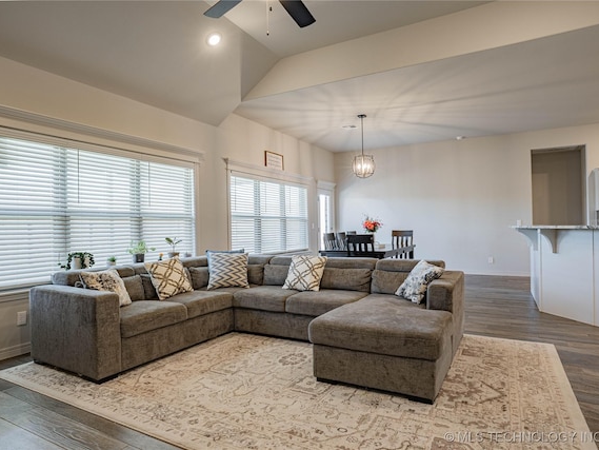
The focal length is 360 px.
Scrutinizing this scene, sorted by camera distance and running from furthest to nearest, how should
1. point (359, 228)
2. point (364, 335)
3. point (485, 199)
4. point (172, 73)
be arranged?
point (359, 228) → point (485, 199) → point (172, 73) → point (364, 335)

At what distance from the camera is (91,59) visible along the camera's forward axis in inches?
142

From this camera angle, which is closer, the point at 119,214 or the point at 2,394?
the point at 2,394

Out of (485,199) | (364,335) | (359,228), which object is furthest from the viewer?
(359,228)

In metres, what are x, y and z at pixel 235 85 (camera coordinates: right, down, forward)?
(-0.87, -1.88, 4.93)

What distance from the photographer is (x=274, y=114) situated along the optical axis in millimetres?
5887

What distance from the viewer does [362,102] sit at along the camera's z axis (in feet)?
17.4

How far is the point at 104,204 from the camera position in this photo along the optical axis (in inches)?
162

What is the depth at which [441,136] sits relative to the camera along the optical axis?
7.45 metres

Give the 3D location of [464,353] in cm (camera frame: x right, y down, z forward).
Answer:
(141, 110, 312)

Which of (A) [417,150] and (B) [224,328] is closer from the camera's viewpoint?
(B) [224,328]

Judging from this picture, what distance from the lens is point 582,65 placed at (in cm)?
414

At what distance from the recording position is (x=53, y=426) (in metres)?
2.12

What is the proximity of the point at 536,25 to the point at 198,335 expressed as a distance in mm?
4391

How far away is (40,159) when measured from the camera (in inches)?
140

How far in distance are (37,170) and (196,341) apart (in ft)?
7.40

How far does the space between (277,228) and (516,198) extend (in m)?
4.79

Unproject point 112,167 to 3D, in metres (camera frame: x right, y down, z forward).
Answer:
(-2.15, -0.66, 4.19)

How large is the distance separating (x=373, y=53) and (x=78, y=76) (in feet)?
10.5

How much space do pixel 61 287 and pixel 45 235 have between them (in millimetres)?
903

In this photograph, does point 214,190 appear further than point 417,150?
No

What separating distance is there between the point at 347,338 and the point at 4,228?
3.20m

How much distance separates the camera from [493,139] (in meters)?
7.42
